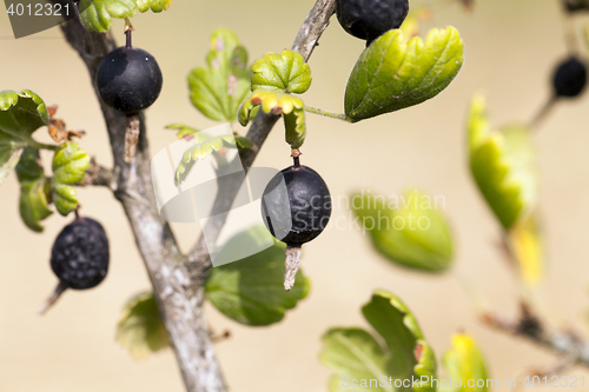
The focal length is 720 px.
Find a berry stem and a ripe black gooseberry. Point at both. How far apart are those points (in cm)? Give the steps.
Berry stem: pixel (131, 137), depth ≈ 13.0 cm
Ripe black gooseberry: pixel (296, 212), depth ≈ 11.4 cm
Offset across the image ≈ 3.3 cm
Depth offset = 13.0 − 11.4 = 1.6 cm
Straight-line distance = √(offset across the image² + depth offset²) = √(3.3² + 1.6²) = 3.7 cm
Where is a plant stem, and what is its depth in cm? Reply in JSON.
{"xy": [328, 113], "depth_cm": 11.5}
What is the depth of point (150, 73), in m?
0.13
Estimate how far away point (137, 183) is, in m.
0.14
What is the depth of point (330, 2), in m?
0.12
